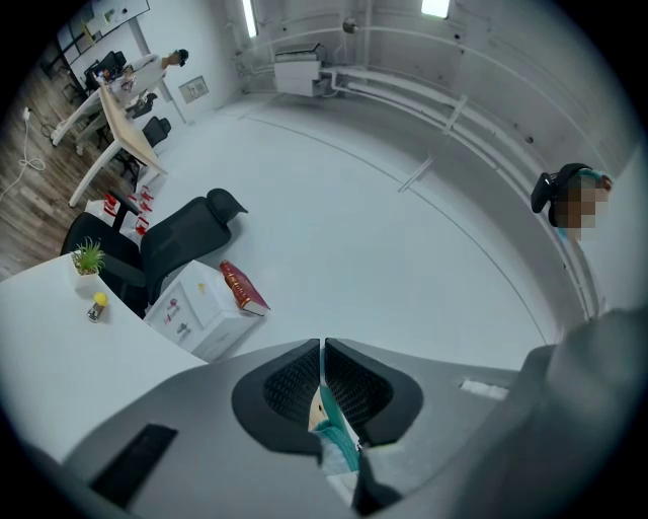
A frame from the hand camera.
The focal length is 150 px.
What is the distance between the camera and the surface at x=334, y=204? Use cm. Around 98.5cm.
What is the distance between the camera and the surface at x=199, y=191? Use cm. That's 113.5cm.
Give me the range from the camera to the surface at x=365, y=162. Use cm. About 116.2cm.
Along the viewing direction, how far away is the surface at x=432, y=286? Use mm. 761mm.
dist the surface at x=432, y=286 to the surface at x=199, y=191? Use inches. Approximately 78.0in.
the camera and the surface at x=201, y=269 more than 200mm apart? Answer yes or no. yes
